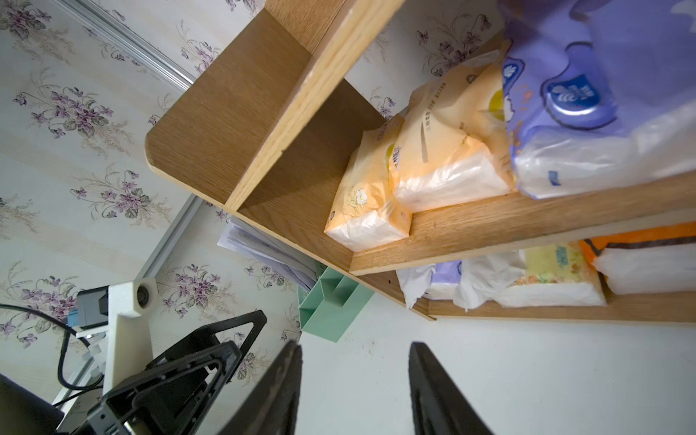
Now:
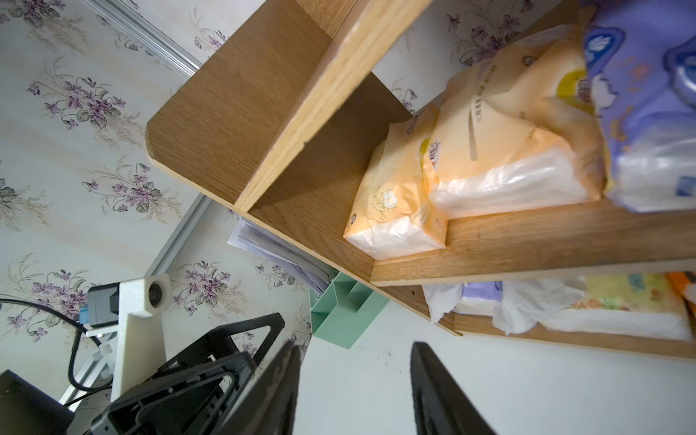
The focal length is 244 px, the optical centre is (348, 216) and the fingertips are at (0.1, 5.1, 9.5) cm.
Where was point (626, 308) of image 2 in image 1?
[555, 281]
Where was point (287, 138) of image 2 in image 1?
[270, 145]
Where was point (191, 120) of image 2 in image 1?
[185, 131]
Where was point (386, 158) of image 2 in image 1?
[360, 161]
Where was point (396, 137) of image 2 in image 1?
[368, 143]
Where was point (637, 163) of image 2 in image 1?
[525, 162]
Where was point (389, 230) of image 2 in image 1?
[361, 223]
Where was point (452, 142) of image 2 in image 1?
[409, 147]
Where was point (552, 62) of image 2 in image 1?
[487, 81]
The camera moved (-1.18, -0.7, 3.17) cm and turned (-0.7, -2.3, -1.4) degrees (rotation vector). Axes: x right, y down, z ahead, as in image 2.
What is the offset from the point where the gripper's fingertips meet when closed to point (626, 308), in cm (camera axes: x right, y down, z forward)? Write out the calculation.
Match in image 1: (555, 281)
Lens distortion: small
Corrected for the turn = (555, 281) rotated by (0.7, 2.3, 1.4) degrees = (570, 285)
Parallax in x = 570 - 626 = -56 px
Pixels from centre = 570 - 348 = 222 px
Depth = (focal length * move right - pixels from centre * move ahead) / parallax = (244 * (-1.18) - 222 * 3.17) / (-56) = (-287.92 - 703.74) / (-56) = -991.66 / (-56) = 17.7 cm
Right of the camera ≈ 20.2 cm
Down from the camera ≈ 6.2 cm
From the fingertips = (right, down, depth) - fingertips = (20.2, 6.2, 17.7) - (0.1, 5.1, 9.5) = (20.1, 1.1, 8.2) cm
If I closed now, would that point be between the fingertips? no
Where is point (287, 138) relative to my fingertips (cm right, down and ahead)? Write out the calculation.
Match in image 1: (270, 145)
Lens distortion: small
Corrected for the turn = (270, 145) rotated by (0.7, 2.3, 1.4) degrees = (282, 141)
Parallax in x = 282 - 287 = -5 px, too small to triangulate
Estimated depth ≈ 12.2 cm
Right of the camera ≈ -3.0 cm
Down from the camera ≈ -3.6 cm
From the fingertips = (right, down, depth) - fingertips = (-3.0, -3.6, 12.2) - (0.1, 5.1, 9.5) = (-3.1, -8.7, 2.7) cm
If I closed now, would that point be between the fingertips? no
